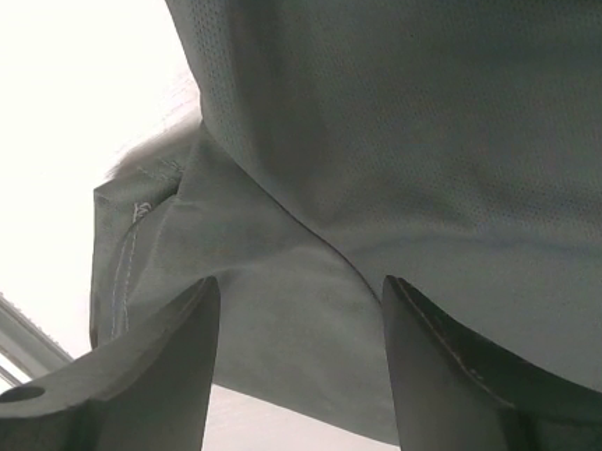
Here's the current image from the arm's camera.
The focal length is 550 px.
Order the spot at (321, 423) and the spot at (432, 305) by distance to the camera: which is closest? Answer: The spot at (432, 305).
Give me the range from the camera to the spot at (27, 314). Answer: About 0.26 m.
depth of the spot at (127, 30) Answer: About 0.17 m.
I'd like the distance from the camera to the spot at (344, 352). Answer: About 0.23 m.
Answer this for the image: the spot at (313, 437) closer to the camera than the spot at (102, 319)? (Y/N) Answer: N.
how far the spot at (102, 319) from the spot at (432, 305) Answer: About 0.17 m.
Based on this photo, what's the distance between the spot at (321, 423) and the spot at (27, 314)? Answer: About 0.15 m.
